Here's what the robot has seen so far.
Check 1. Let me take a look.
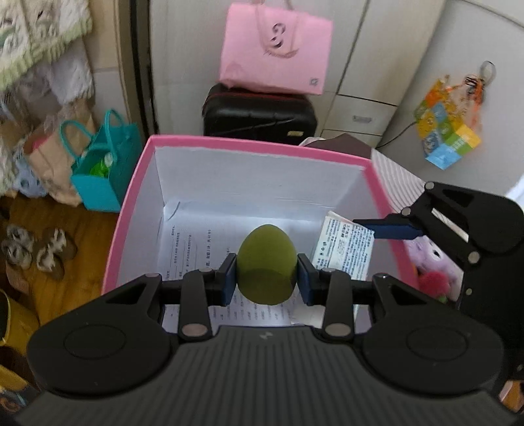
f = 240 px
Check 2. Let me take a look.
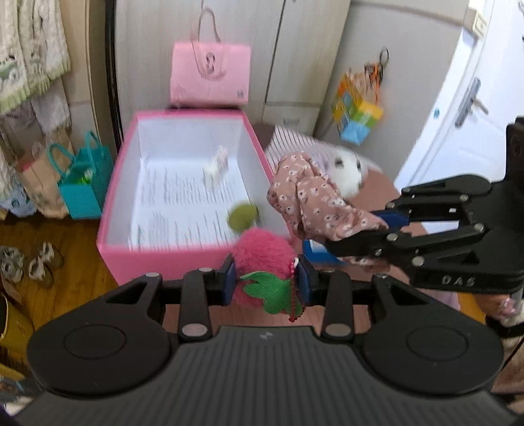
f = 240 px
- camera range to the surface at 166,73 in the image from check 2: 875 mm.
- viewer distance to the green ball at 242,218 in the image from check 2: 363 mm.
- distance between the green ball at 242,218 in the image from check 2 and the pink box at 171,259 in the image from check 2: 159 mm.
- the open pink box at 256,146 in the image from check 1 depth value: 202 mm.
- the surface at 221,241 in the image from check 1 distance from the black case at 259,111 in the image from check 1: 524 mm.
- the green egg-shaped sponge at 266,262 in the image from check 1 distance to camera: 131 mm.
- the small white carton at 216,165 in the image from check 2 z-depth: 413 mm.
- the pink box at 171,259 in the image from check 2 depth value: 218 mm.
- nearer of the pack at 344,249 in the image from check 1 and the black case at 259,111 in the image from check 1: The pack.
